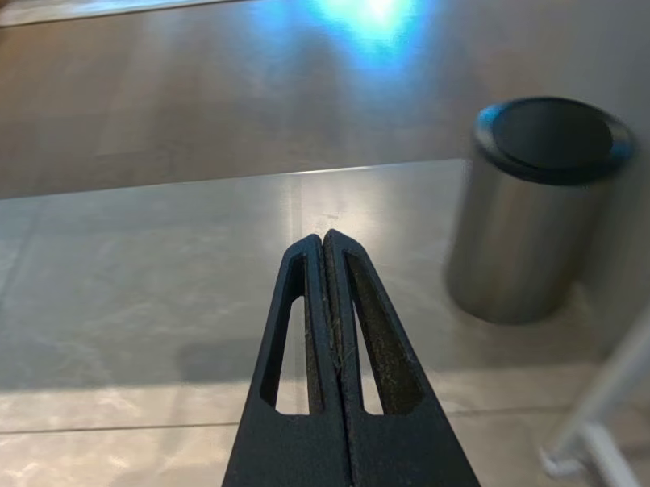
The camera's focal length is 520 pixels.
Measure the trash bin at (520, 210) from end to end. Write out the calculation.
Real size ≈ 34.4 cm
Edges: (473, 314), (570, 100)
Apparent size = √((570 − 473)² + (314 − 100)²) = 235 px
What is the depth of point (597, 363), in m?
0.774
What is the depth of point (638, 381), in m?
0.497
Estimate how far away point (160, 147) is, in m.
1.244
